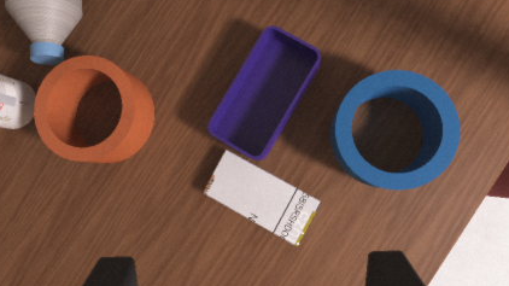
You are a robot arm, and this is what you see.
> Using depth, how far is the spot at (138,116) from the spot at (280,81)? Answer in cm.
about 14.5 cm
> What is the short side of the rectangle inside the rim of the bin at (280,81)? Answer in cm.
about 5.6 cm
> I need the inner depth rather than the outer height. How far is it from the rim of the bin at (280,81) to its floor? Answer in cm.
about 2.8 cm
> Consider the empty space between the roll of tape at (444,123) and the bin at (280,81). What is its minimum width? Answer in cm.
about 3.7 cm
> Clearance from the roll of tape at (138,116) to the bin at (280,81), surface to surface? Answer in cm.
about 6.6 cm
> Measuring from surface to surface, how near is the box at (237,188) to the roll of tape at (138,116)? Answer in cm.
about 8.2 cm
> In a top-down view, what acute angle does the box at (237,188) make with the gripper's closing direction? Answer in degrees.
about 30 degrees
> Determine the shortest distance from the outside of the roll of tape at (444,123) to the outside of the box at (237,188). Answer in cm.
about 3.8 cm
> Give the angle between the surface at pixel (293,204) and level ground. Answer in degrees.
about 0 degrees
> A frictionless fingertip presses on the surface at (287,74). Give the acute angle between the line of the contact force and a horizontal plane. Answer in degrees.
about 90 degrees
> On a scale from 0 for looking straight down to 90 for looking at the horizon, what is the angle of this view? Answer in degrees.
about 8 degrees
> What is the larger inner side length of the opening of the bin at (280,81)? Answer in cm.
about 11.5 cm
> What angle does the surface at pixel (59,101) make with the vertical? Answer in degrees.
about 0 degrees
